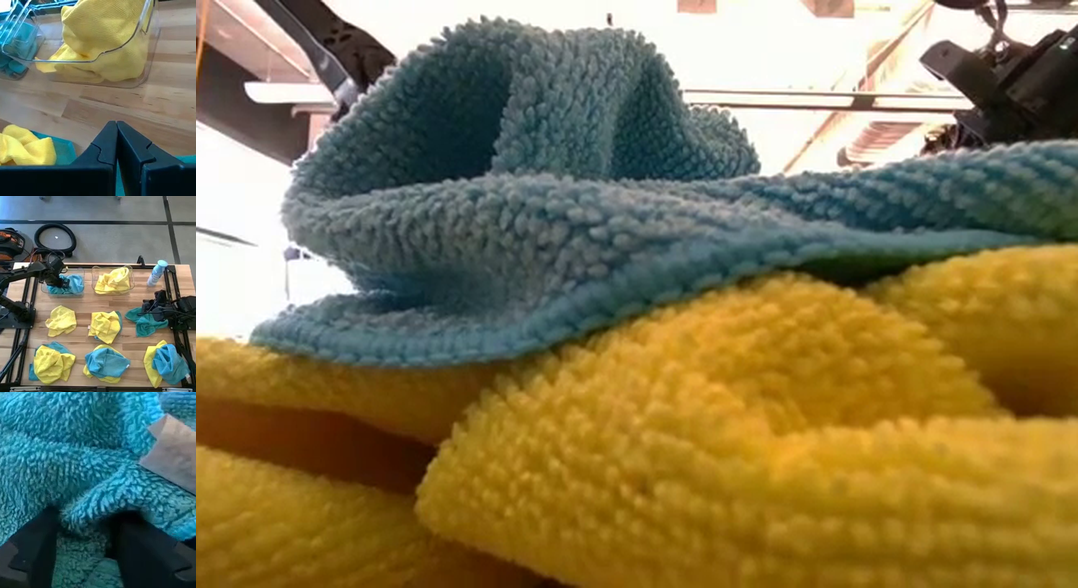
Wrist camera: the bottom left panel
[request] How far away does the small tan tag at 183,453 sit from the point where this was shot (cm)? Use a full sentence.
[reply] The distance between the lens and the small tan tag at 183,453 is 8.7 cm.
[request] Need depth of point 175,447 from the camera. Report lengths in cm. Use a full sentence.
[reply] The depth of point 175,447 is 8.7 cm.
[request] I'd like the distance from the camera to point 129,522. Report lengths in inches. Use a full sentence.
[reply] From the lens, point 129,522 is about 3.6 in away.
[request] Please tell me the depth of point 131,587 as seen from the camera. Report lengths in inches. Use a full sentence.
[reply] The camera sees point 131,587 at a depth of 3.5 in.
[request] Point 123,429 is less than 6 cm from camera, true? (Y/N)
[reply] N.
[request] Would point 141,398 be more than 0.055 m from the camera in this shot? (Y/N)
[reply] Y.
